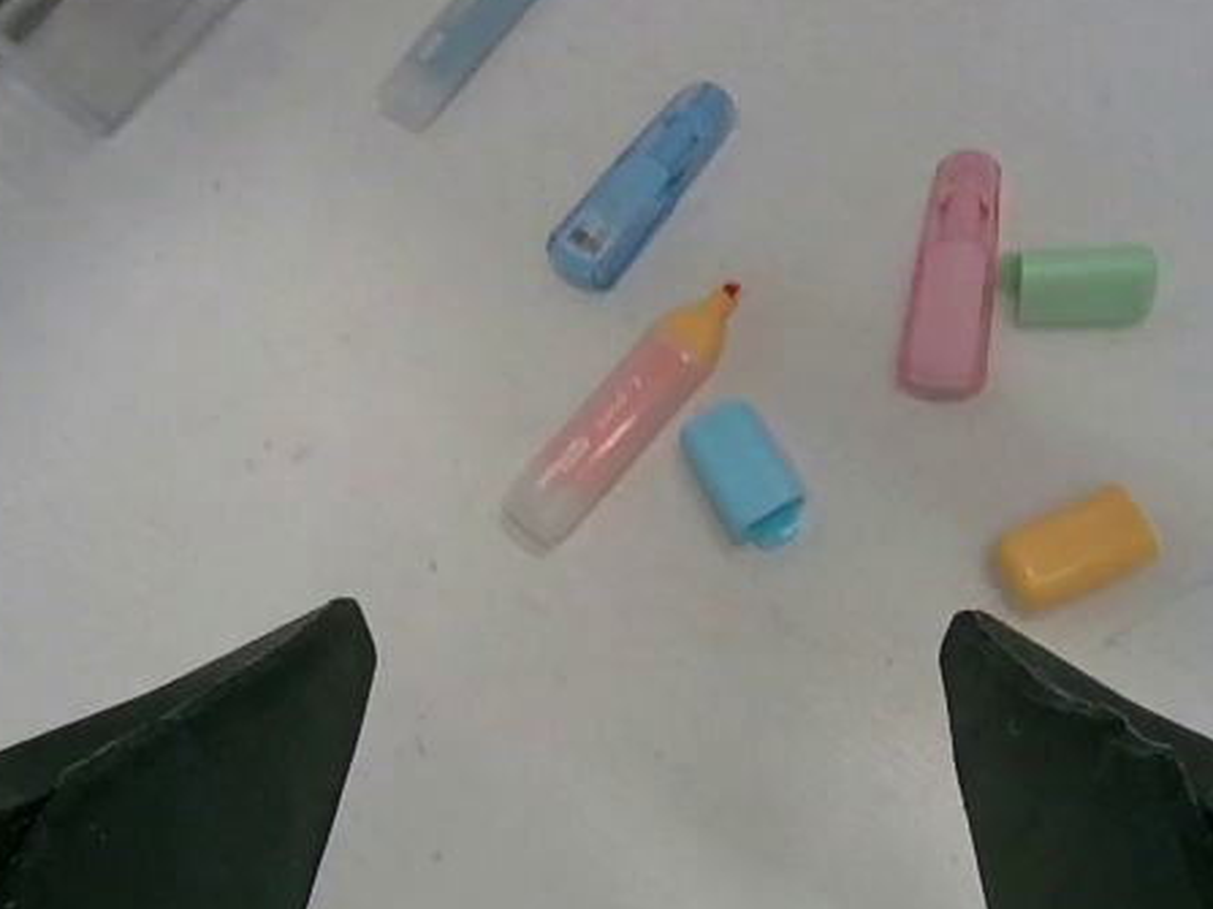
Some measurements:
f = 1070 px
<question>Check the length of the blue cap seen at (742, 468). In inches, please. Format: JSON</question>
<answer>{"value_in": 1.8}</answer>
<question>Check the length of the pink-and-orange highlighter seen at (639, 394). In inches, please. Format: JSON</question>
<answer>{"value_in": 4.1}</answer>
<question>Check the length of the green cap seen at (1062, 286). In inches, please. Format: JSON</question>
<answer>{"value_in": 1.7}</answer>
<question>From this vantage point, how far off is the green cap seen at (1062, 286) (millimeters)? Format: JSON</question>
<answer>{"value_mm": 314}</answer>
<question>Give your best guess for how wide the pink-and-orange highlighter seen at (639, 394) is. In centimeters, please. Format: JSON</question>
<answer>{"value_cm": 2.2}</answer>
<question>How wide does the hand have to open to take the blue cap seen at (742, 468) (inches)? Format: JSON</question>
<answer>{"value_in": 1.0}</answer>
